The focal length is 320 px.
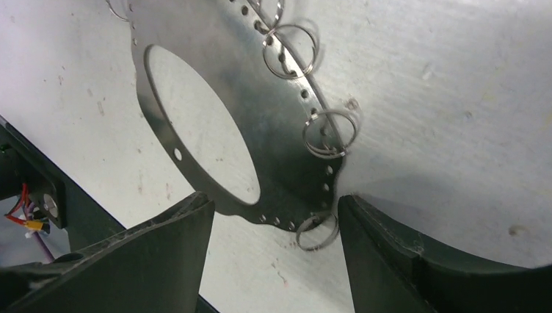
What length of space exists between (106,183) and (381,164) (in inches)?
9.95

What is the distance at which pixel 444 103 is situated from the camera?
0.376 ft

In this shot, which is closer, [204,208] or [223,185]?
[204,208]

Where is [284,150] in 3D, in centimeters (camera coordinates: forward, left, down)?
(16.3, -0.4, -0.3)

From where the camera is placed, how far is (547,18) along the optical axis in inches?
3.64

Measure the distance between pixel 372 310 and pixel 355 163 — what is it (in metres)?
0.063

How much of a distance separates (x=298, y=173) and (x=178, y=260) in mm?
79

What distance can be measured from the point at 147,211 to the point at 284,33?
0.190 m

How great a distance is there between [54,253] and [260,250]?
405 mm

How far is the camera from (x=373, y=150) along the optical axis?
13.6cm

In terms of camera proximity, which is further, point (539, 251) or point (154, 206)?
point (154, 206)

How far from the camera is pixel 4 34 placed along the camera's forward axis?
32.1 centimetres

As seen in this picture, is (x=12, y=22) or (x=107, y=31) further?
(x=12, y=22)

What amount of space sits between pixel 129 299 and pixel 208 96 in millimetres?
132

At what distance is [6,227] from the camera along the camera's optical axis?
563mm

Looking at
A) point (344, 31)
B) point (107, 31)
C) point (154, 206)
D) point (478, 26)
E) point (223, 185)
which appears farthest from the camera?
point (154, 206)

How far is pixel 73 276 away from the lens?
0.051m

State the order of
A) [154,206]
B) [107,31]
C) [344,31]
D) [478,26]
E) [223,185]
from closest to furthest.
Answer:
[478,26] < [344,31] < [223,185] < [107,31] < [154,206]

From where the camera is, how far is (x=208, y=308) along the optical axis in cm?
25.5

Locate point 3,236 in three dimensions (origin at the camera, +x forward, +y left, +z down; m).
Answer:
(0.599, 0.512, 0.151)

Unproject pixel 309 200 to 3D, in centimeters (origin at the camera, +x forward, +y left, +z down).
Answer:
(16.3, -1.7, 2.2)

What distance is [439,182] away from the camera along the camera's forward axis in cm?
12.4

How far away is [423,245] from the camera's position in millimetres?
81
